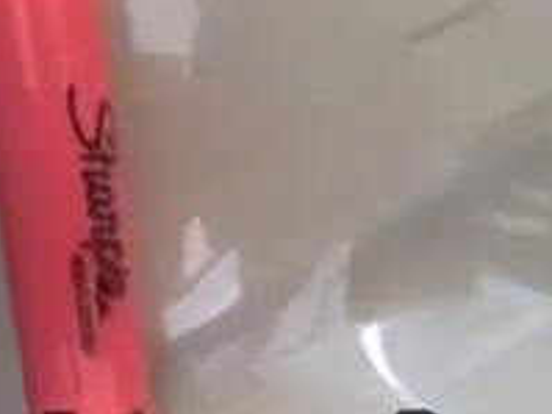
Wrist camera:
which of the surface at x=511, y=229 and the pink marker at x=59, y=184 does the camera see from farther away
the surface at x=511, y=229
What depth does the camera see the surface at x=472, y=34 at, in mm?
127 mm
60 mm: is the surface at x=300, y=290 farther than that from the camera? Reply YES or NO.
YES
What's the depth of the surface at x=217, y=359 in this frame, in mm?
139 mm
